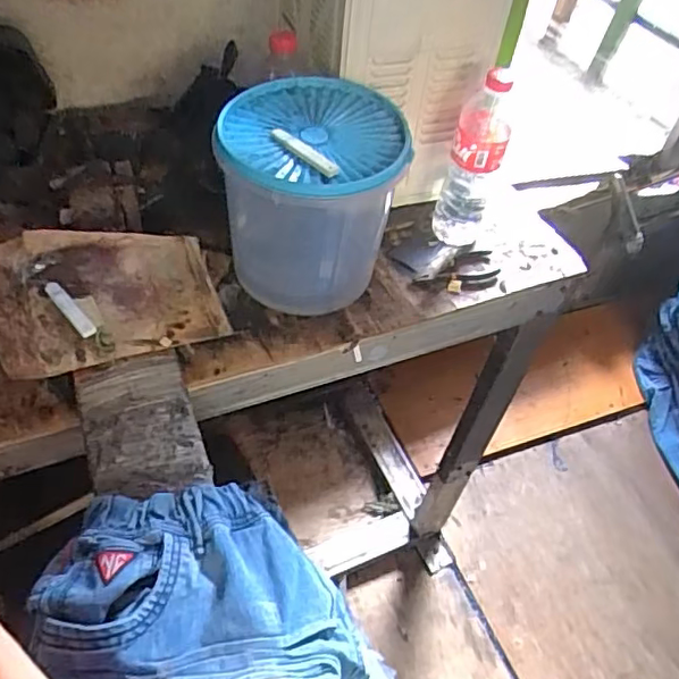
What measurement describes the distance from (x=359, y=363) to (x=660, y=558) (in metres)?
1.14

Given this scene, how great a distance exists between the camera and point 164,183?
83.5cm

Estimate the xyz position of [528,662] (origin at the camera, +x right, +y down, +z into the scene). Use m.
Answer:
(0.387, 0.662, 1.337)

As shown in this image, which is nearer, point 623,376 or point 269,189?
point 269,189

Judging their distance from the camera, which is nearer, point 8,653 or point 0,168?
point 8,653

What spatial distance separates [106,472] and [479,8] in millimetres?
602

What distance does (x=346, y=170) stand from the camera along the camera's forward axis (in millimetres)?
623

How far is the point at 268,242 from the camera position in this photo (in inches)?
28.85

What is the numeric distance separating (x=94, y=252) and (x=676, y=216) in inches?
69.74

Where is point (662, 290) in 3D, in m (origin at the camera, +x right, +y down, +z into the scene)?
(1.008, -0.154, 2.037)

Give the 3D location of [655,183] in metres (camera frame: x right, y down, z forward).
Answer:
(0.886, -0.437, 1.828)

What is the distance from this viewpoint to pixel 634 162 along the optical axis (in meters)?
1.78

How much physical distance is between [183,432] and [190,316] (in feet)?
0.43

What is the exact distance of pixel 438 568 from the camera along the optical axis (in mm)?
1425

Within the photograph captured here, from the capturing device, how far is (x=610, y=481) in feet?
5.43

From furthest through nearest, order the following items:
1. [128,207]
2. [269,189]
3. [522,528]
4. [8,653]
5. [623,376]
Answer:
1. [623,376]
2. [522,528]
3. [128,207]
4. [269,189]
5. [8,653]

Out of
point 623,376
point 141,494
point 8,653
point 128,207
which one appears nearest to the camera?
point 8,653

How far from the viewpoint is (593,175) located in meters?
1.68

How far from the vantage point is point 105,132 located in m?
0.91

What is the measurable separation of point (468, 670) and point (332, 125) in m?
1.14

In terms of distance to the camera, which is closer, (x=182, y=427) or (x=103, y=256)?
(x=182, y=427)

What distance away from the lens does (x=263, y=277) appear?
0.74 metres

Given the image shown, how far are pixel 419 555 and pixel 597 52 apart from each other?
1591 millimetres
